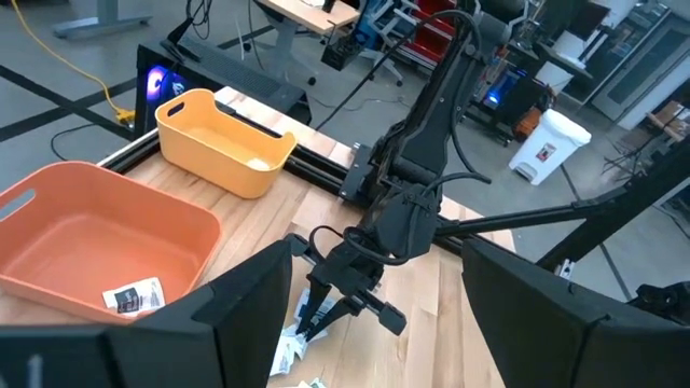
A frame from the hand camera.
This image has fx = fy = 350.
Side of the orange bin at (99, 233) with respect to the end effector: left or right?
left
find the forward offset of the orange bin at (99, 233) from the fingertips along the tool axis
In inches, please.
11.3
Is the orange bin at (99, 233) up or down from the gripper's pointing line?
down
